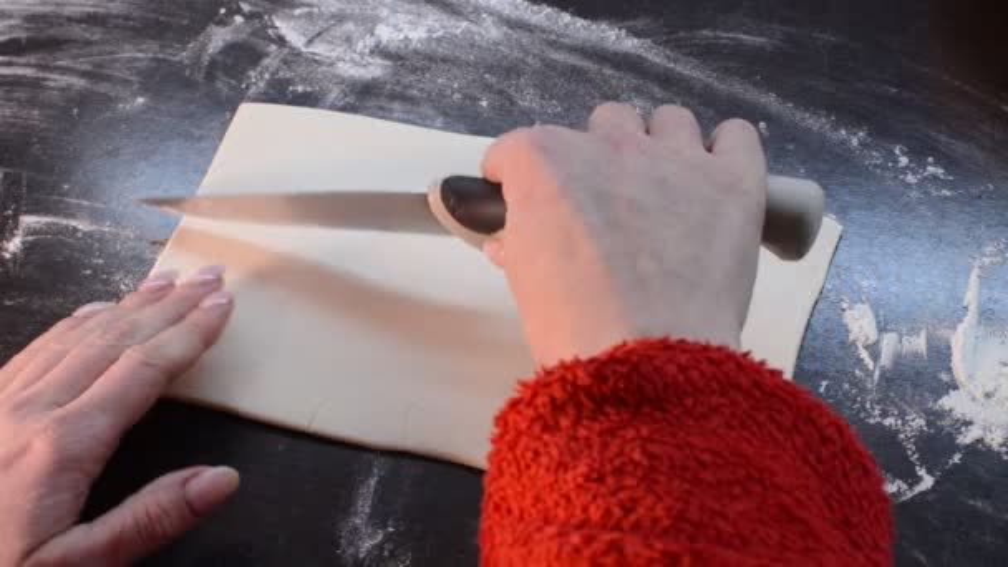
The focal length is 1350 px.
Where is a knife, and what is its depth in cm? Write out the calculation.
Pixel: (470, 211)
Endpoints: (141, 201), (818, 216)
Apparent size = sqrt((818 - 141)^2 + (216 - 201)^2) = 677 px
Actual size: about 23.6 cm
Depth = focal length * actual size / apparent size = 1350 * 23.6 / 677 = 47.1 cm
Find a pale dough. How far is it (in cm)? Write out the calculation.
Pixel: (387, 294)
Endpoints: (158, 264), (794, 348)
Apparent size = sqrt((794 - 158)^2 + (348 - 264)^2) = 642 px
Actual size: about 24.4 cm
Depth = focal length * actual size / apparent size = 1350 * 24.4 / 642 = 51.3 cm
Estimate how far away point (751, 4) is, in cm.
63.2
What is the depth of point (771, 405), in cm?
38.3
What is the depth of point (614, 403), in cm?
38.0
